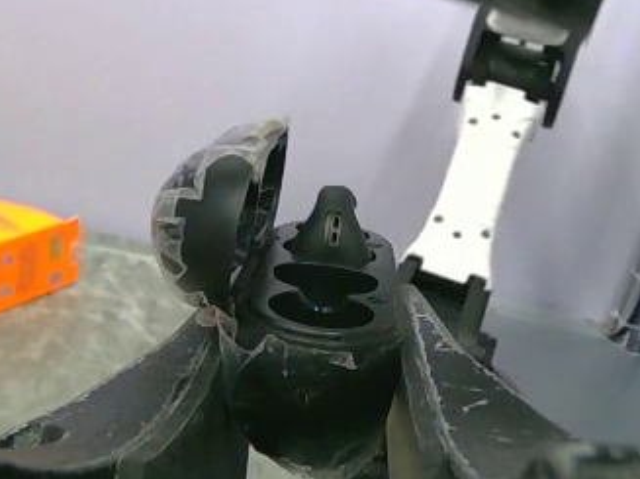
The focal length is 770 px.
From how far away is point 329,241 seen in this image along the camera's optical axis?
0.434ft

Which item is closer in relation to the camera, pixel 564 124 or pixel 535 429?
pixel 535 429

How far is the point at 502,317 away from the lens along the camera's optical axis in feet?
2.676

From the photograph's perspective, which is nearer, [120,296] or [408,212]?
[120,296]

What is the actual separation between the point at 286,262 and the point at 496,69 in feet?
0.936

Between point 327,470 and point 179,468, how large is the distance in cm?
3.4

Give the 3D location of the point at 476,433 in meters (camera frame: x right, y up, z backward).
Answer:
(0.016, -0.020, -0.079)

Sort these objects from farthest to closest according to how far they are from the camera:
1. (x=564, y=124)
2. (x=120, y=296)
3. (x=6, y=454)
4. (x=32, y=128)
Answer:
(x=32, y=128)
(x=564, y=124)
(x=120, y=296)
(x=6, y=454)

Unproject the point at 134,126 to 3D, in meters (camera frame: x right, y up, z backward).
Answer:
(-0.196, 0.120, -0.816)

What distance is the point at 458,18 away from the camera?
72.7 centimetres

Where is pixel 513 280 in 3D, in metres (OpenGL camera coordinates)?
(0.217, -0.046, -0.848)

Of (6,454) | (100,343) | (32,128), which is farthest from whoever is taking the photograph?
(32,128)

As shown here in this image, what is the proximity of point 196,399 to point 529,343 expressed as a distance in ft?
2.379

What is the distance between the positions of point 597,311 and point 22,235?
1.972 ft

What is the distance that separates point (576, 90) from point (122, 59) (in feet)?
1.521

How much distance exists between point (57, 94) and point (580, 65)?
21.25 inches

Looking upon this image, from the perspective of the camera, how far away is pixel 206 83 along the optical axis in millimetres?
786

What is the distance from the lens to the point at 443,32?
2.411 ft

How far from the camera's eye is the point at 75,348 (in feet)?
2.082

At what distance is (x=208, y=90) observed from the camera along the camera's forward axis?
790mm

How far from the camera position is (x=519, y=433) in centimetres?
7.8

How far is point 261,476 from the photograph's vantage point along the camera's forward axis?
54.5 centimetres

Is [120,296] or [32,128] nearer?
[120,296]
